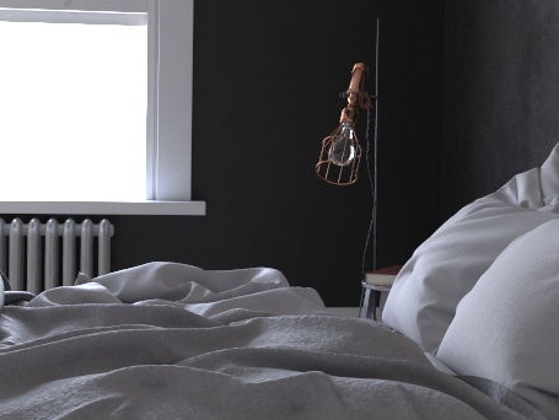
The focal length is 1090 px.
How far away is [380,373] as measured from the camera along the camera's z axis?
89.0 inches

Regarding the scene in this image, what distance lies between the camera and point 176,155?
5.77 metres

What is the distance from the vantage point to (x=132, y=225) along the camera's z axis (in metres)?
5.90

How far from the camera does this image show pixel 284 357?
7.59 ft

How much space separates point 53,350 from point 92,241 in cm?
346

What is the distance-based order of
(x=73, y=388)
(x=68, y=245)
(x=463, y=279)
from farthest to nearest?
1. (x=68, y=245)
2. (x=463, y=279)
3. (x=73, y=388)

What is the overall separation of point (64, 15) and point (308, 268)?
1883 millimetres

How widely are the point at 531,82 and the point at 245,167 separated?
192cm

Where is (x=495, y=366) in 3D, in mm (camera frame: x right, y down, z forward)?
(445, 322, 2230)

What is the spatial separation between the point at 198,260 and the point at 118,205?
23.4 inches

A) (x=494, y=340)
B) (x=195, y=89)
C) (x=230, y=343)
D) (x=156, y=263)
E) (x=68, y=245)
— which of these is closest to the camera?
(x=494, y=340)

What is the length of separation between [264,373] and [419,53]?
405 centimetres

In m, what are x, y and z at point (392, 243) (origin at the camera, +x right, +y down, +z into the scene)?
(0.63, 0.19, 6.04)

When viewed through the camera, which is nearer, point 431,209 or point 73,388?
point 73,388

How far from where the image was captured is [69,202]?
5576 millimetres

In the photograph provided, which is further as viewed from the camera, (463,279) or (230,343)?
(463,279)

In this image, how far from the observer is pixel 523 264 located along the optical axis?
7.79 feet

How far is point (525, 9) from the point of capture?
4597 millimetres

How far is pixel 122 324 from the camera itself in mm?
2739

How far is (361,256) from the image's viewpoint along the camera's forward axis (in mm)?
6028

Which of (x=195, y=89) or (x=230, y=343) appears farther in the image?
(x=195, y=89)

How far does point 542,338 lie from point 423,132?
3909 millimetres

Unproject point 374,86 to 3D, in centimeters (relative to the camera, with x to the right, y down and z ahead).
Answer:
(52, -68, 599)
